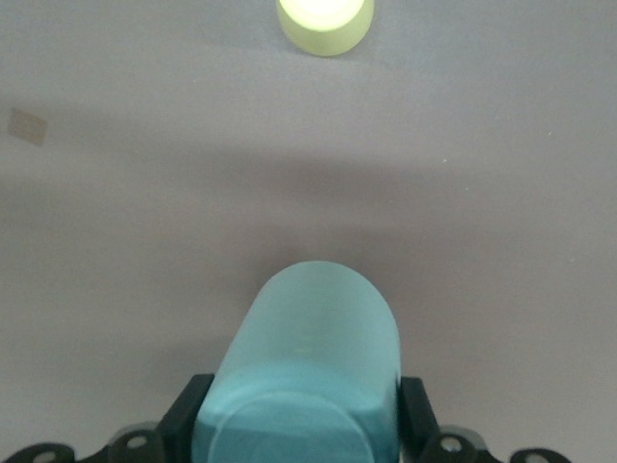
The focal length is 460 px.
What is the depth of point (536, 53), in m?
0.36
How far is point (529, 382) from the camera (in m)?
0.46
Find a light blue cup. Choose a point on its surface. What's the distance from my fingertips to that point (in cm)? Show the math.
Where the fingertips would meet: at (310, 397), depth: about 16.4 cm
Light blue cup: at (296, 427), depth: about 11.4 cm
Ahead = object depth - fingertip depth = 11.4 - 16.4 = -5.0 cm
Right of the fingertips: about 0.0 cm
Down from the fingertips: about -1.1 cm
Straight-line distance = sqrt(ahead^2 + right^2 + down^2) = sqrt((-5.0)^2 + 0.0^2 + (-1.1)^2) = 5.1 cm
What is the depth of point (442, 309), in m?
0.43
